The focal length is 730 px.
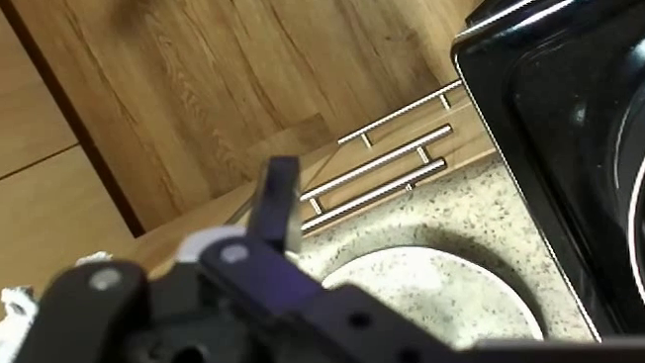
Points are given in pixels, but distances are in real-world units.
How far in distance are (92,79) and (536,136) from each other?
1.245 m

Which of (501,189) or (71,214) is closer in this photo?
(501,189)

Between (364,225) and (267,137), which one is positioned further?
(267,137)

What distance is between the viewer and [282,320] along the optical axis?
0.096 metres

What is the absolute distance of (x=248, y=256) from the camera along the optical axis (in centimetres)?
11.7

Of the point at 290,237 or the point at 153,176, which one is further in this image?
the point at 153,176

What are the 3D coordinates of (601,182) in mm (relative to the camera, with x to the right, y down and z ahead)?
(175, 1, 447)

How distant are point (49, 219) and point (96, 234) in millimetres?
116

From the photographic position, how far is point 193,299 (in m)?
0.116

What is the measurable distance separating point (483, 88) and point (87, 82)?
124.0cm

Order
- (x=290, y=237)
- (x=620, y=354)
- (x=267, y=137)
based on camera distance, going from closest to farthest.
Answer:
(x=620, y=354), (x=290, y=237), (x=267, y=137)

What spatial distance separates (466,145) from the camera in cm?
59.2

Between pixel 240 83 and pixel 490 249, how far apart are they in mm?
986

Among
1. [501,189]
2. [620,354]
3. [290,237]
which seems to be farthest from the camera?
[501,189]

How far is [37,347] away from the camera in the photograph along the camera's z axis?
9.8 cm

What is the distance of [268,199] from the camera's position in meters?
0.138

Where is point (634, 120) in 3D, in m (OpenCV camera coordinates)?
(0.185, -0.036, 0.419)

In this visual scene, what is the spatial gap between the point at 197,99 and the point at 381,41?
398mm

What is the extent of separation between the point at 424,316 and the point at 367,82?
0.870m

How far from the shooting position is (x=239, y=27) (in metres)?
1.406

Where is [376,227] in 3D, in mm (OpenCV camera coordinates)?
(41, 34, 544)

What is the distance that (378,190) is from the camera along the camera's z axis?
0.610 metres

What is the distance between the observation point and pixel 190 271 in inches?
4.73
